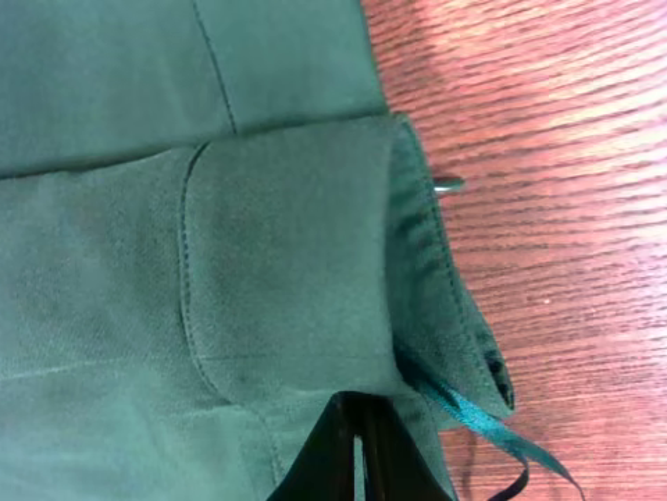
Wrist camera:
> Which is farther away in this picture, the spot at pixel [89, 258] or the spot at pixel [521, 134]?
spot at pixel [89, 258]
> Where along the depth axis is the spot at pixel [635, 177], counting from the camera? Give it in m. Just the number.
0.097
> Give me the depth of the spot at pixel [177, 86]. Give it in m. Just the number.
0.116
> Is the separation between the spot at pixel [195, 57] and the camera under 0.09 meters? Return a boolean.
false
